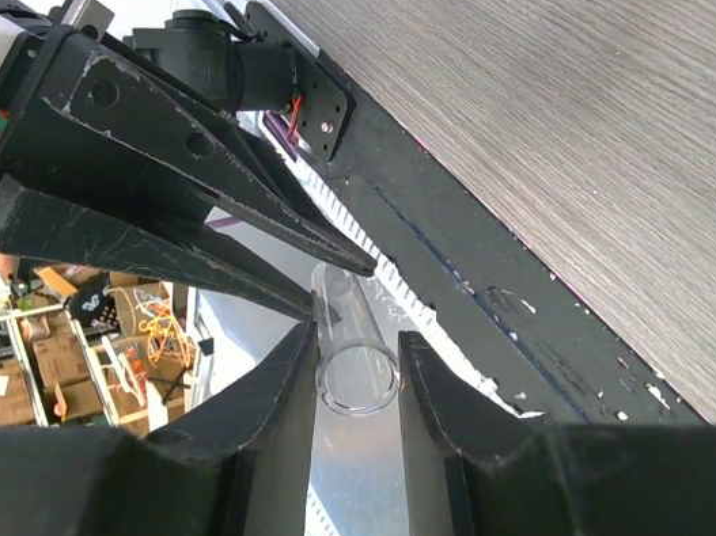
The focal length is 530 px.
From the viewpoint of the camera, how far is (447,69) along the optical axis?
375 millimetres

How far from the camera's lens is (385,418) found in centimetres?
52.0

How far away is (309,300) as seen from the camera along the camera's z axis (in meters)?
0.206

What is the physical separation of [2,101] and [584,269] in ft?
0.978

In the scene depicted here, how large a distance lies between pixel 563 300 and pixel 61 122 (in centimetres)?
29.0

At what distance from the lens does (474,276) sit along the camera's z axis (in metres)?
0.392

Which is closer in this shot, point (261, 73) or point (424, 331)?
point (424, 331)

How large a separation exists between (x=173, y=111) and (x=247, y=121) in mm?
472

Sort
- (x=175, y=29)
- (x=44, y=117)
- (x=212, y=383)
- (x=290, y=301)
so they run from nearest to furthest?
(x=44, y=117), (x=290, y=301), (x=175, y=29), (x=212, y=383)

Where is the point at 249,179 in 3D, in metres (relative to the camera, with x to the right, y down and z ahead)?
(-0.037, -0.030, 0.183)

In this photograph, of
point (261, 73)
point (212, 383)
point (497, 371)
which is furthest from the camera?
point (212, 383)

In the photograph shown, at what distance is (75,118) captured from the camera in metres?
0.149

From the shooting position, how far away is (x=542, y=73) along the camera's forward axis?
319 millimetres

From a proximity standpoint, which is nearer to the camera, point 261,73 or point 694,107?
point 694,107

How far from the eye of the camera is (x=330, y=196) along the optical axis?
51.8cm

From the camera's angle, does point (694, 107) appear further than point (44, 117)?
Yes

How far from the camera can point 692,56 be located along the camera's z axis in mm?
255

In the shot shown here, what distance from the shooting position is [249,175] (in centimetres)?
18.3

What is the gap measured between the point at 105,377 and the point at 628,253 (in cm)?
365.8

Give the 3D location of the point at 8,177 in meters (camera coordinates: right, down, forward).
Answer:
(-0.098, -0.026, 0.150)

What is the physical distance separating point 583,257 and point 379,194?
191 millimetres

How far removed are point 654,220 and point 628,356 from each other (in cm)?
8.3

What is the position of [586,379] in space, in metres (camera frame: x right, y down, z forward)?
(0.146, 0.071, 0.335)
